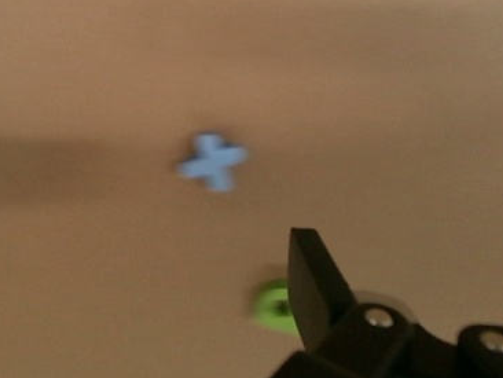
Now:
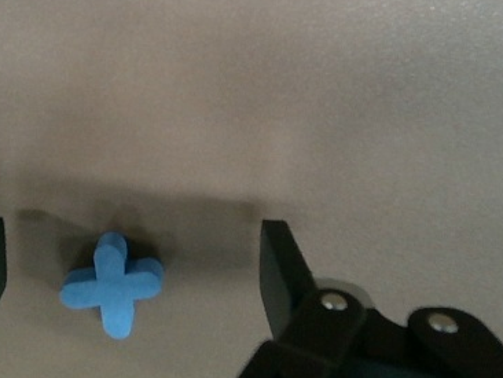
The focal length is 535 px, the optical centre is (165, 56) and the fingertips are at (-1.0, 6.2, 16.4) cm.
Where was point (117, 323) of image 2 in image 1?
[218, 183]
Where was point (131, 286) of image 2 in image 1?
[227, 158]
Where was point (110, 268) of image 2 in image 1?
[209, 148]
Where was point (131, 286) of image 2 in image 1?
[227, 158]
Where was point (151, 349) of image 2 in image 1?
[249, 197]
